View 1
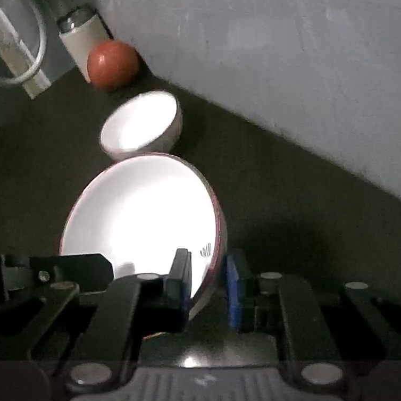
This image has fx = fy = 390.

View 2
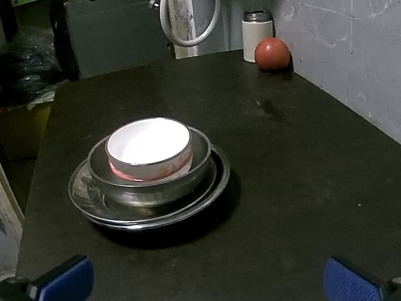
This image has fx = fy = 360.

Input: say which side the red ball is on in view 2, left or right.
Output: Right.
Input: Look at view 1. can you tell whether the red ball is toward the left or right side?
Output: Left.
